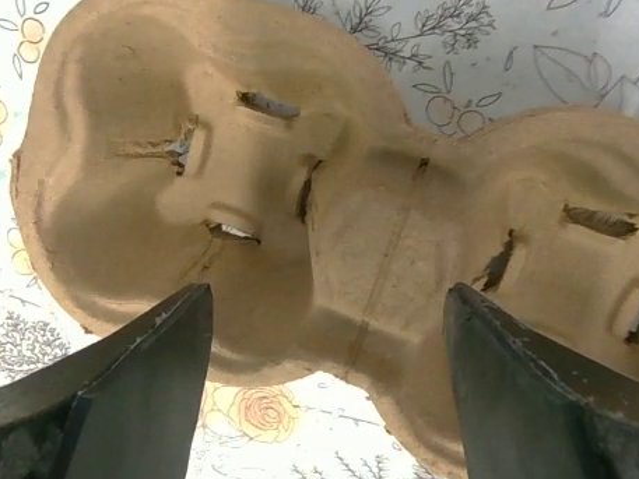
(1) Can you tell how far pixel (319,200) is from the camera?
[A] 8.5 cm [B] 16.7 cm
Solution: B
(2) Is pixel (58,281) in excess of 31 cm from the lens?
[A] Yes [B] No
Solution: B
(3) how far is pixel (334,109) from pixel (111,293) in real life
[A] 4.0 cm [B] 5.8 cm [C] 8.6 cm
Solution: C
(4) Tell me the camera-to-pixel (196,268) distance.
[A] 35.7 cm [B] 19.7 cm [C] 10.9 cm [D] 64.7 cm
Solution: B
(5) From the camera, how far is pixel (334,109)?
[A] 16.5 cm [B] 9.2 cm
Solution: A
